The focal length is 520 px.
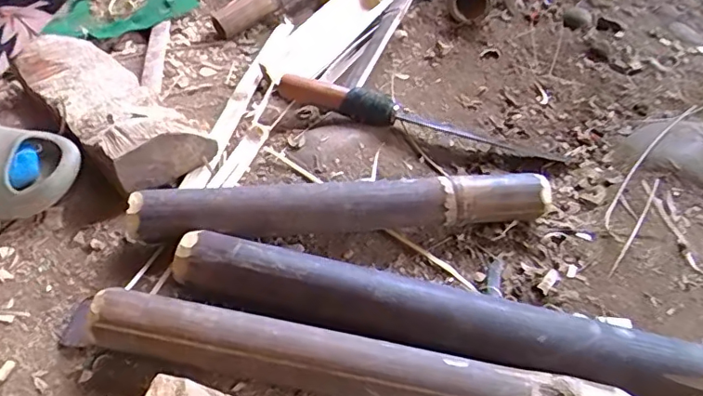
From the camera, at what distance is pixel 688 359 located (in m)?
0.365

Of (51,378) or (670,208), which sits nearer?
(51,378)

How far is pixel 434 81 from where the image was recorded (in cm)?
71.6

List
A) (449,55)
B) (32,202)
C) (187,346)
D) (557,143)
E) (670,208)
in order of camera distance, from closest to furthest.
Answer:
1. (187,346)
2. (32,202)
3. (670,208)
4. (557,143)
5. (449,55)

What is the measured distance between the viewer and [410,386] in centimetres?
35.0

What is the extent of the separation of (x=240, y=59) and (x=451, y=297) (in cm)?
48.2

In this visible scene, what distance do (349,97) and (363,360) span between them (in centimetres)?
32.5

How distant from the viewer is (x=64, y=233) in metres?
0.487

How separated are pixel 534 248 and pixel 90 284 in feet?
1.324

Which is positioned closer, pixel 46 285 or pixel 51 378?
pixel 51 378

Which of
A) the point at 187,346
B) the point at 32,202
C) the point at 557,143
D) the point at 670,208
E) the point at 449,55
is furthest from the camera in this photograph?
the point at 449,55

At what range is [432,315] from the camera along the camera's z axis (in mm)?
387

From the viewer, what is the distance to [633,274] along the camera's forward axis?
47.8 cm

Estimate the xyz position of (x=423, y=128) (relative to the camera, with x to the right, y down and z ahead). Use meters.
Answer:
(0.084, -0.082, 0.624)

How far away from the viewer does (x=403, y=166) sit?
22.77 inches

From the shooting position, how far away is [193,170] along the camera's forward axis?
0.532 m

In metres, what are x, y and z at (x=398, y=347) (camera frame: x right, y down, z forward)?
(0.034, 0.106, 0.372)

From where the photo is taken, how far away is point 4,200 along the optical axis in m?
0.467

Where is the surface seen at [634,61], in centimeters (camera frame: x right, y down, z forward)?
(39.7, -19.1, 75.0)

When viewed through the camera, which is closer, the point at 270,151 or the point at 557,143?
the point at 270,151

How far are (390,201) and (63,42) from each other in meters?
0.475

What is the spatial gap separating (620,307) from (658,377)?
97 mm

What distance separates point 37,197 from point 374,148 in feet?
1.107
